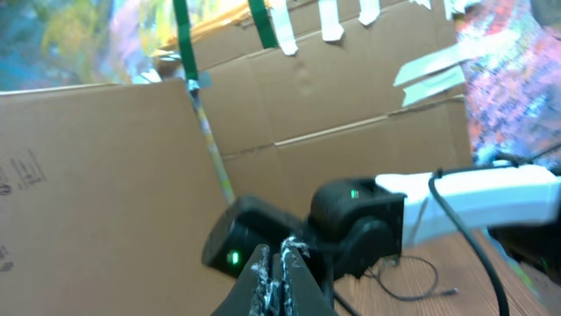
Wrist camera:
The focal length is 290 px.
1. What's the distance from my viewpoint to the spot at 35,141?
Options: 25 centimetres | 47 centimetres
47 centimetres
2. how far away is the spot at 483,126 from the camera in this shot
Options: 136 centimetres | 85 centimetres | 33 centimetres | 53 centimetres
85 centimetres
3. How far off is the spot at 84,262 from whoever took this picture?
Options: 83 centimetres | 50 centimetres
50 centimetres
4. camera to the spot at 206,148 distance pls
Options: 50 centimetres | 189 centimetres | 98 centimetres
98 centimetres
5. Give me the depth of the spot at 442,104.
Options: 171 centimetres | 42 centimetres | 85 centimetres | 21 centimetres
85 centimetres
